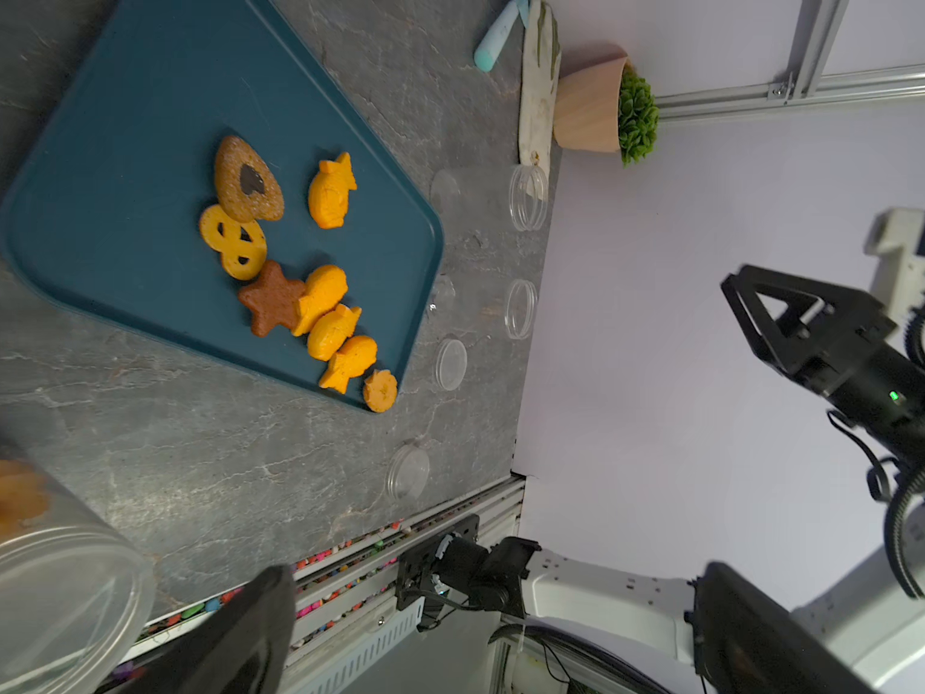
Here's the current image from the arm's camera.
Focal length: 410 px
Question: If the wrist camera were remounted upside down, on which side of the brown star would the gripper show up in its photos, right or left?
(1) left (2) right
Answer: 1

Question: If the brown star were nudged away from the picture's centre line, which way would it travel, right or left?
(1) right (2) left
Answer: 2

